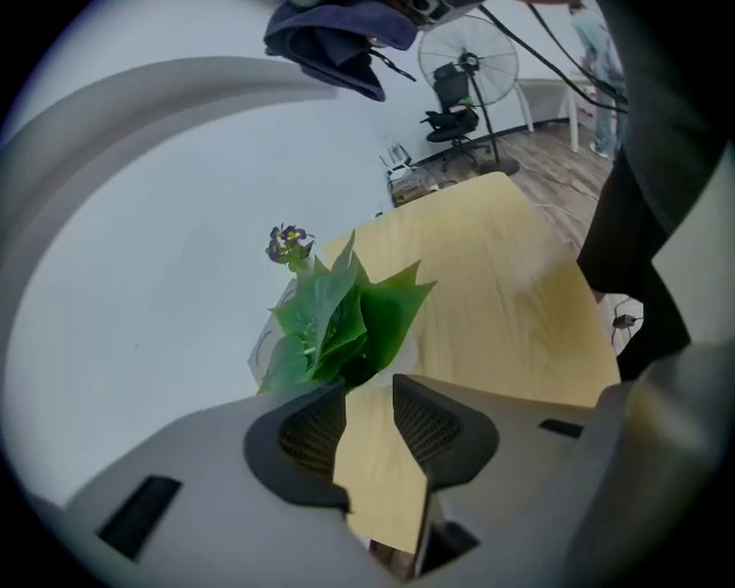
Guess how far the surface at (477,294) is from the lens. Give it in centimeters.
21.4cm
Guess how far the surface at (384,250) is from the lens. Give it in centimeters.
37.2cm
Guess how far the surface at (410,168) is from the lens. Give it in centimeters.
146.0cm
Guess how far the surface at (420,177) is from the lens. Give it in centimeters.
140.9cm
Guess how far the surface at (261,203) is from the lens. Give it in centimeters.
47.2cm
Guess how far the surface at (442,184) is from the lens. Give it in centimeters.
161.3cm
